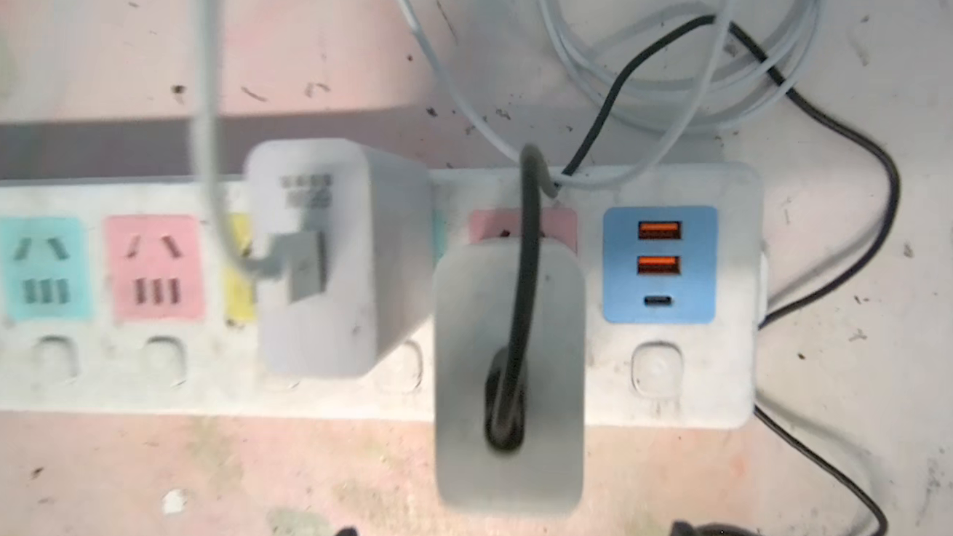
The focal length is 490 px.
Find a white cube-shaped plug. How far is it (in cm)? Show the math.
Position in the image: (338, 197)
Opposite edges: (337, 139), (345, 376)
Span in pixels = √((345 − 337)² + (376 − 139)²) = 237 px
Real span ≈ 5.0 cm
Depth = focal length × real span ÷ span in pixels = 490 × 5.0 ÷ 237 = 10.3 cm
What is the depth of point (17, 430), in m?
0.217
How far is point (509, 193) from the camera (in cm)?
15.3
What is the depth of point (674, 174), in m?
0.148
